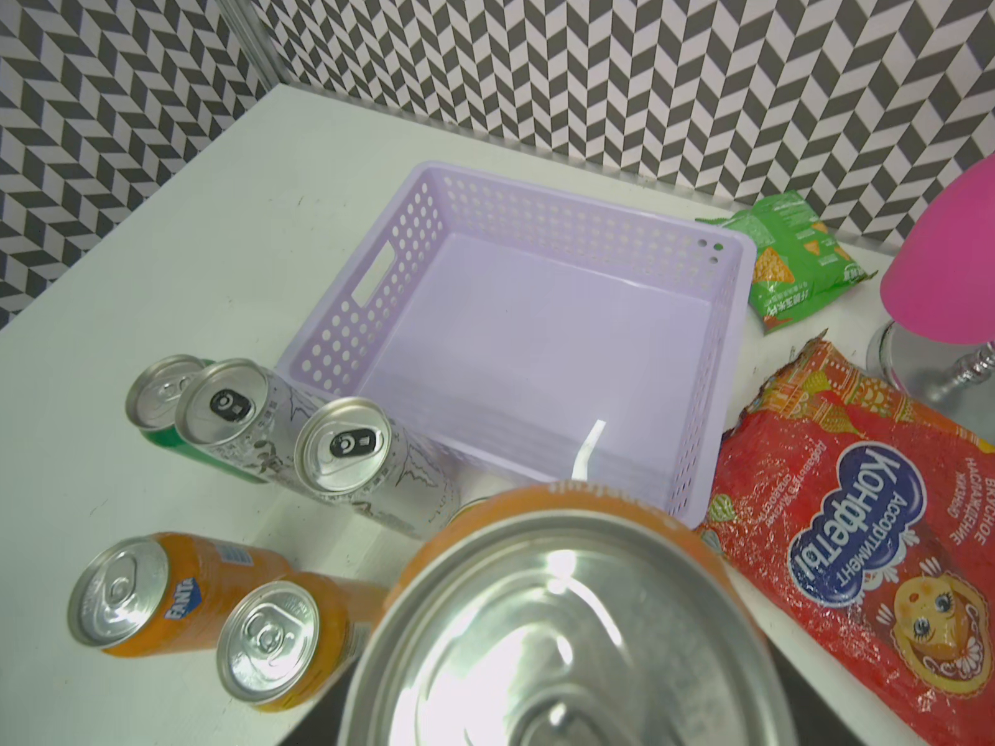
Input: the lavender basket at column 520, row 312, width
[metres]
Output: 0.349 m
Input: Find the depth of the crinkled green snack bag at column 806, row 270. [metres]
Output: 0.420 m
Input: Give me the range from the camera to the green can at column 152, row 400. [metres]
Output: 0.284 m
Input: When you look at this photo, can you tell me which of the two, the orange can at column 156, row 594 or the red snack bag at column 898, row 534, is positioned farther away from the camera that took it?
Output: The red snack bag
